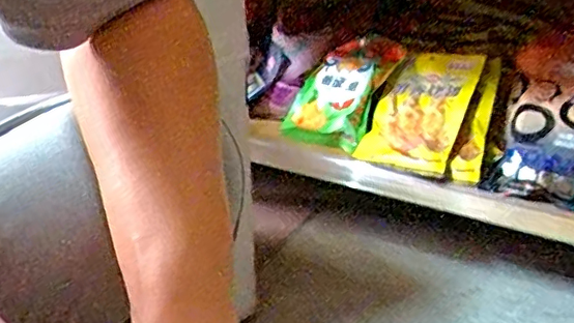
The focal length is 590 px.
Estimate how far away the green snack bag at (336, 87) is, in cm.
97.1
